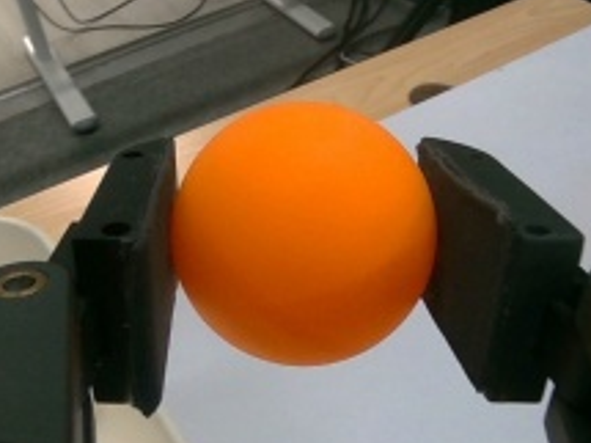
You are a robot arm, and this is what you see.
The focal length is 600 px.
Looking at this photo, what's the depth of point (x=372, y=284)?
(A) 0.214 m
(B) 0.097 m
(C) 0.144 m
(B)
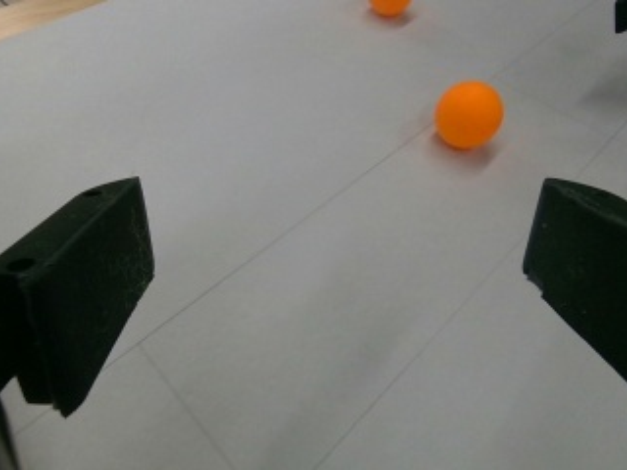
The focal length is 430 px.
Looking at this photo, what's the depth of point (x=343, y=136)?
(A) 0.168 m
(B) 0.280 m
(B)
